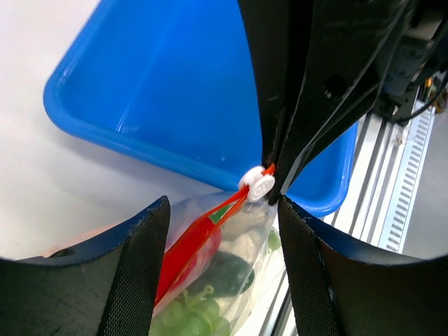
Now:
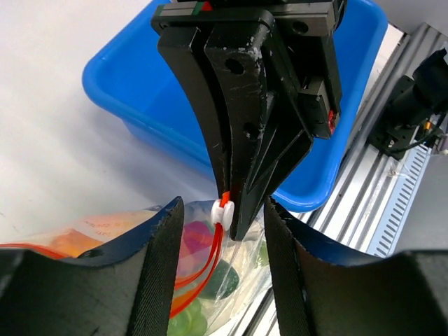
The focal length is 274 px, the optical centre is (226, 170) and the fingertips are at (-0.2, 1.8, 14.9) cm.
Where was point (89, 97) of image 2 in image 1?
[54, 122]
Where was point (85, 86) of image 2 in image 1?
[48, 111]
